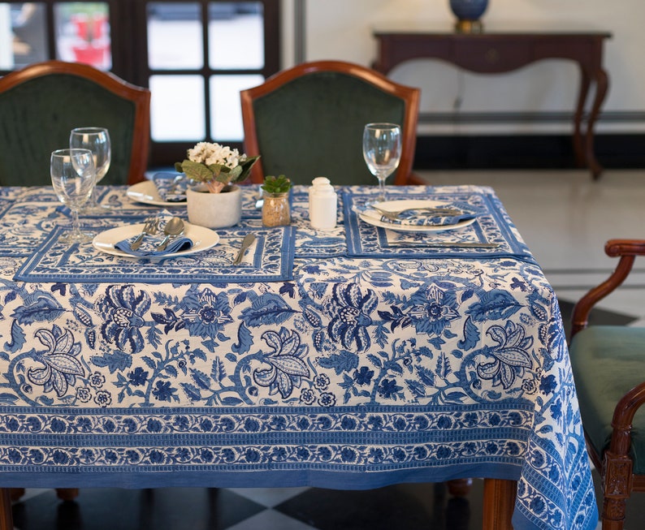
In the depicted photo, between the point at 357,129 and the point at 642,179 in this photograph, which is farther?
the point at 642,179

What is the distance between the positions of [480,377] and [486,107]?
3.98 metres

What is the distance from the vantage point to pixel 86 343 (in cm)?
140

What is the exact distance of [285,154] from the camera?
2.46m

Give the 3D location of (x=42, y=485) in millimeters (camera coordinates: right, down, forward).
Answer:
(-448, 354, 1464)

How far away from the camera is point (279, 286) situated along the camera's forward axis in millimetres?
1400

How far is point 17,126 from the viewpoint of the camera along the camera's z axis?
2.42 metres

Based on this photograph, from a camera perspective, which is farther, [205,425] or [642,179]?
[642,179]

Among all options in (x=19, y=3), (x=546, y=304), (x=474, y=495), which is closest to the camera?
(x=546, y=304)

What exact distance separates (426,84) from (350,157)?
111 inches

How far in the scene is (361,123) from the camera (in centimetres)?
246

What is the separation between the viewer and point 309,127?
2.47 m

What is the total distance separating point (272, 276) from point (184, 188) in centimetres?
57

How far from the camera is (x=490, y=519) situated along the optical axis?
1536 mm

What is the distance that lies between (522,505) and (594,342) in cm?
52

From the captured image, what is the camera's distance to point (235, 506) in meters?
1.97

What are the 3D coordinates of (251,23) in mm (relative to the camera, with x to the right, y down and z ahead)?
(-390, -1323, 5012)

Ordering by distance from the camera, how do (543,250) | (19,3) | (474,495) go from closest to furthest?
(474,495), (543,250), (19,3)

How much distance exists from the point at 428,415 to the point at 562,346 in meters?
0.23

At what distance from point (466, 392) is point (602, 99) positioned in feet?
12.4

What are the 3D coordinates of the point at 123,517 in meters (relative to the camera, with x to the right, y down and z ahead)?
(-0.42, 0.53, 1.92)

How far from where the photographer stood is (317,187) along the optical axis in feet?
5.52

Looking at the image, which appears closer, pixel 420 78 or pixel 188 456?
pixel 188 456
